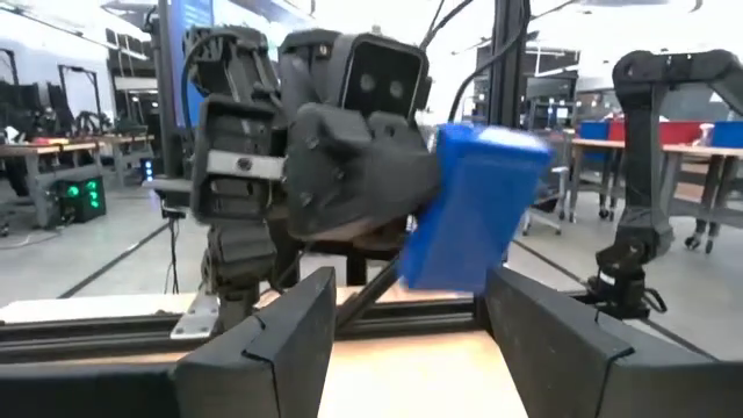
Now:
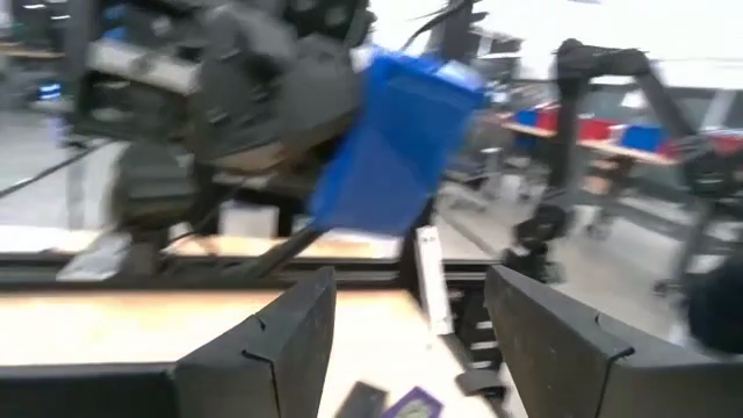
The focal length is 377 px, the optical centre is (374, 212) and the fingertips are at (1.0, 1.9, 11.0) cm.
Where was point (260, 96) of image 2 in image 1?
[340, 176]
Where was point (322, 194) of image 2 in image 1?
[408, 258]
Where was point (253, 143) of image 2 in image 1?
[343, 220]
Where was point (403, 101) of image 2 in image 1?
[478, 172]
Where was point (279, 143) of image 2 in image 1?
[366, 218]
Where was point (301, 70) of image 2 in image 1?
[379, 153]
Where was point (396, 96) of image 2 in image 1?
[471, 169]
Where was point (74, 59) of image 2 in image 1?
[196, 170]
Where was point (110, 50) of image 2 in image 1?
[218, 155]
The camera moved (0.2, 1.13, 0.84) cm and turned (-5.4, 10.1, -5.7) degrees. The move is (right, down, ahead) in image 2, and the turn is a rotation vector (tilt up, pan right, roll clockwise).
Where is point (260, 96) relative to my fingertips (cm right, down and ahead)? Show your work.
Match in image 1: (340, 176)
Lens distortion: small
With the camera's turn undone = (340, 176) rotated by (5.4, -10.1, 5.7) degrees = (276, 131)
Disparity in y = 131 - 96 = 35 px
Pixels from centre = 131 - 212 = -81 px
Depth = (focal length * move down - pixels from centre * move ahead) / disparity = (377 * 1.13 - (-81) * 0.84) / 35 = (426.01 - (-68.04)) / 35 = 494.05 / 35 = 14.1 cm
Right of the camera = (x - centre x) * depth / focal length = (260 - 374) * 14.1 / 377 = -4.3 cm
Down from the camera = (y - centre y) * depth / focal length = (96 - 212) * 14.1 / 377 = -4.3 cm
Offset = (right, down, depth) - fingertips = (-4.3, -4.3, 14.1) - (1.0, 1.9, 11.0) = (-5.3, -6.2, 3.1) cm
Between the fingers? no
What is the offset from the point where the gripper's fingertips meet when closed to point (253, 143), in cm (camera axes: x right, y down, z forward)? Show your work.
Match in image 1: (343, 220)
Lens distortion: small
With the camera's turn undone = (343, 220) rotated by (5.4, -10.1, 5.7) degrees = (275, 177)
Disparity in y = 177 - 143 = 34 px
Pixels from centre = 177 - 212 = -35 px
Depth = (focal length * move down - pixels from centre * move ahead) / disparity = (377 * 1.13 - (-35) * 0.84) / 34 = (426.01 - (-29.4)) / 34 = 455.41 / 34 = 13.4 cm
Right of the camera = (x - centre x) * depth / focal length = (253 - 374) * 13.4 / 377 = -4.3 cm
Down from the camera = (y - centre y) * depth / focal length = (143 - 212) * 13.4 / 377 = -2.5 cm
Offset = (right, down, depth) - fingertips = (-4.3, -2.5, 13.4) - (1.0, 1.9, 11.0) = (-5.3, -4.4, 2.4) cm
Between the fingers? no
